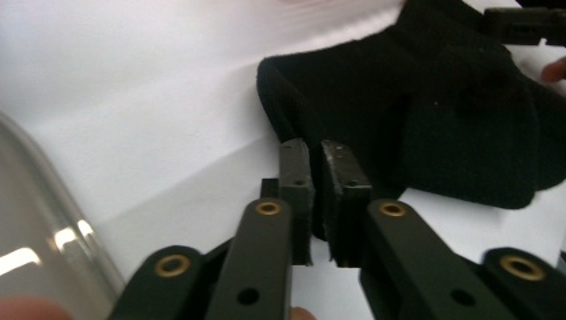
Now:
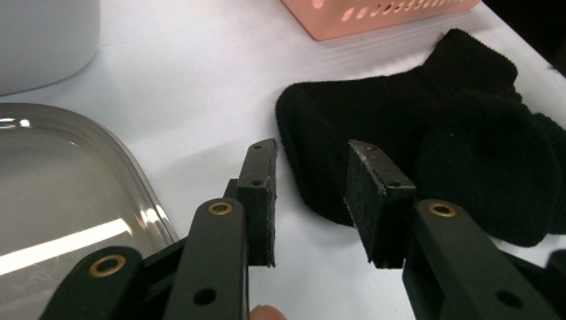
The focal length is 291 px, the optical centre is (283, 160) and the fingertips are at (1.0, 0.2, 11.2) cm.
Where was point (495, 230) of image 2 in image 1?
[489, 198]
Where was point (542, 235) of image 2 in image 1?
[529, 197]
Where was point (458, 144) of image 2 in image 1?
[442, 113]
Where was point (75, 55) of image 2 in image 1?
out of view
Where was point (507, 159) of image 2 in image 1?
[492, 117]
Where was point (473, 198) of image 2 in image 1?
[463, 168]
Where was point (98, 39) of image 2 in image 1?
out of view
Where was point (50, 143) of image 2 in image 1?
out of view
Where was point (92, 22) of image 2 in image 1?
out of view
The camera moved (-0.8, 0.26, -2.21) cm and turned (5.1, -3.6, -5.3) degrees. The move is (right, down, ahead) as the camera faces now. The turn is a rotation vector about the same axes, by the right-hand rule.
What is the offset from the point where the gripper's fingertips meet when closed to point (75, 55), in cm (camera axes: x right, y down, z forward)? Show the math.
Same point in image 1: out of view, so can't triangulate
Depth: about 10.6 cm
Right of the camera = (x - centre x) * depth / focal length = (75 - 283) * 10.6 / 291 = -7.6 cm
Down from the camera = (y - centre y) * depth / focal length = (55 - 160) * 10.6 / 291 = -3.8 cm
Offset = (right, down, depth) - fingertips = (-7.6, -3.8, 10.6) - (1.0, 0.2, 11.2) = (-8.6, -4.0, -0.6) cm
Between the fingers? no
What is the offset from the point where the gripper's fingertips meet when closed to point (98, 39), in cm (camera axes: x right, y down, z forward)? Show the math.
Same point in image 1: out of view, so can't triangulate
Depth: about 11.7 cm
Right of the camera = (x - centre x) * depth / focal length = (98 - 283) * 11.7 / 291 = -7.4 cm
Down from the camera = (y - centre y) * depth / focal length = (39 - 160) * 11.7 / 291 = -4.9 cm
Offset = (right, down, depth) - fingertips = (-7.4, -4.9, 11.7) - (1.0, 0.2, 11.2) = (-8.4, -5.1, 0.5) cm
Between the fingers? no
